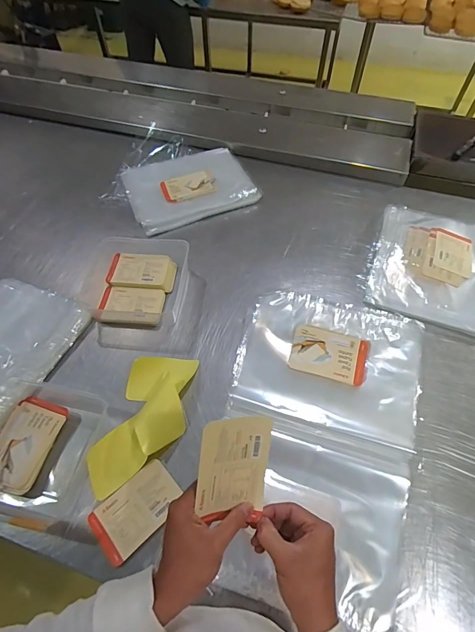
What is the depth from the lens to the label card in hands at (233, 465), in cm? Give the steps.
Edge pixels: (233, 418), (221, 520)
Actual size parallel to the image plane ~ 11.4 cm
Size in pixels = sqrt((233 - 221)**2 + (520 - 418)**2) = 103 px
Focal length ~ 340 px
Distance = focal length * actual size / size in pixels = 340 * 11.4 / 103 = 37.6 cm
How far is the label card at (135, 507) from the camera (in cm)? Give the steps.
Edge pixels: (99, 545), (171, 475)
Actual size parallel to the image plane ~ 15.3 cm
Size in pixels = sqrt((171 - 99)**2 + (545 - 475)**2) = 100 px
Distance = focal length * actual size / size in pixels = 340 * 15.3 / 100 = 52.0 cm
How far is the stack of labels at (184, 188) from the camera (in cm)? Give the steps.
Edge pixels: (162, 194), (214, 179)
Actual size parallel to the image plane ~ 14.5 cm
Size in pixels = sqrt((214 - 162)**2 + (194 - 179)**2) = 54 px
Distance = focal length * actual size / size in pixels = 340 * 14.5 / 54 = 91.3 cm
